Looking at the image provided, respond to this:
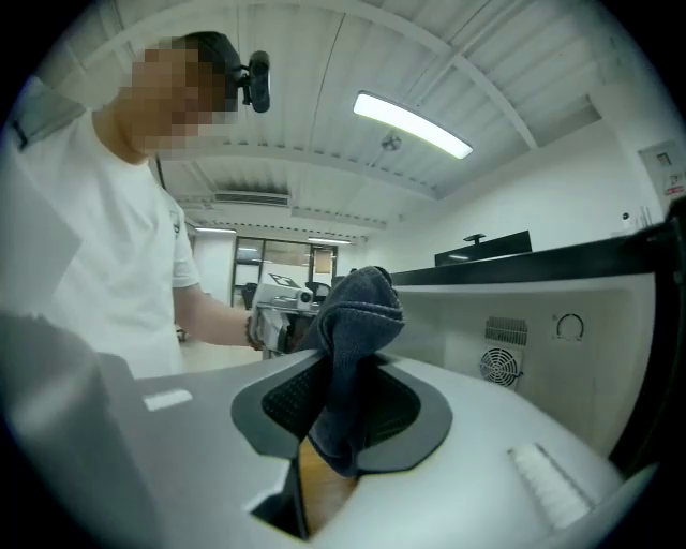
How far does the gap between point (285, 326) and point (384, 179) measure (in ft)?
8.413

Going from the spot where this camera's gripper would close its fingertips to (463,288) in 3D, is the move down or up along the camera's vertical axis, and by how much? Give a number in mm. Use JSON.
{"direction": "up", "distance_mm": 36}

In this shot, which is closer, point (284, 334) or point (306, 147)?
point (284, 334)

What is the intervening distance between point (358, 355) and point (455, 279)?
130mm

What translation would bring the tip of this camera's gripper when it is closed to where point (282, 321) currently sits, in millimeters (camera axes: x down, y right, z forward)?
(0, -61, 58)

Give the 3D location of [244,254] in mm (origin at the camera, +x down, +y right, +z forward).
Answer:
(-487, -2817, 4110)

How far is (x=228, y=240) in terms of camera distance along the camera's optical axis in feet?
12.939

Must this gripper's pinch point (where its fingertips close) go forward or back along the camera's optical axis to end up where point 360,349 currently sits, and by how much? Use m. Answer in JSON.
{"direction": "back", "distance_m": 0.020}

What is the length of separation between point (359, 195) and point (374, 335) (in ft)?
10.488

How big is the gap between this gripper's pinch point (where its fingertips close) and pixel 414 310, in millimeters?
315

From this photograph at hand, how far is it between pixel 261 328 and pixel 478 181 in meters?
2.843

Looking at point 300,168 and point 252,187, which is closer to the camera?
point 300,168

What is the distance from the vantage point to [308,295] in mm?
249

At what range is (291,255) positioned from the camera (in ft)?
14.833

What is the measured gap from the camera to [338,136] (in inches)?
62.27

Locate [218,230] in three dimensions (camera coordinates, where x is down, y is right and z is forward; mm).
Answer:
(-1164, -3520, 3736)

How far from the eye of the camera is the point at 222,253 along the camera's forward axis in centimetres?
389.4

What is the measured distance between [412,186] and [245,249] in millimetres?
4335

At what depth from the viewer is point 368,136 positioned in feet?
5.115

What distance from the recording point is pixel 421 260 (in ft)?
9.289

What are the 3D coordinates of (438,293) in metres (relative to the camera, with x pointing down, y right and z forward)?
(0.025, 0.109, 0.173)

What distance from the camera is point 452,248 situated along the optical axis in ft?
7.208

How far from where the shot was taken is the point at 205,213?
323.4cm

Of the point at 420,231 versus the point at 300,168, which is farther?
the point at 420,231

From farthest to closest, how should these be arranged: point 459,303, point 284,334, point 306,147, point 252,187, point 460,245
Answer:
point 252,187 → point 460,245 → point 306,147 → point 459,303 → point 284,334

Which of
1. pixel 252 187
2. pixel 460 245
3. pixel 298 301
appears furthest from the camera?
pixel 252 187

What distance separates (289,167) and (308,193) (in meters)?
0.758
